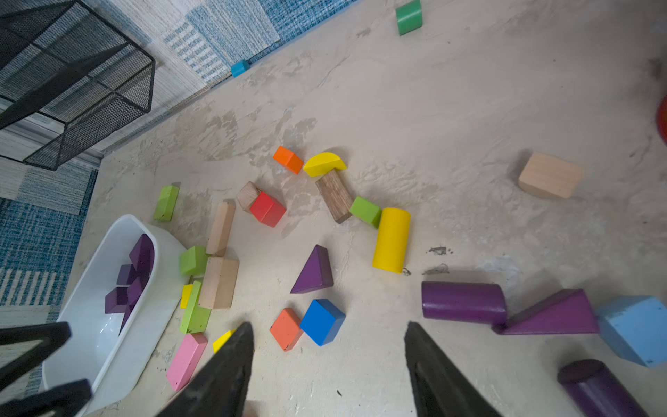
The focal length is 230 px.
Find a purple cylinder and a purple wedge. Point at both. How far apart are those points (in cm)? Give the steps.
Purple cylinder: pixel (463, 302), depth ≈ 19.2 cm
Purple wedge: pixel (314, 272), depth ≈ 25.6 cm
Difference in the image plane ≈ 12.7 cm
Depth difference = 25.6 − 19.2 = 6.4 cm
Straight-line distance = √(difference in the image plane² + depth difference²) = √(12.7² + 6.4²) = 14.2 cm
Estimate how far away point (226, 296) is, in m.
0.313
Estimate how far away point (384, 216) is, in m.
0.240
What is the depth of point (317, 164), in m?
0.297
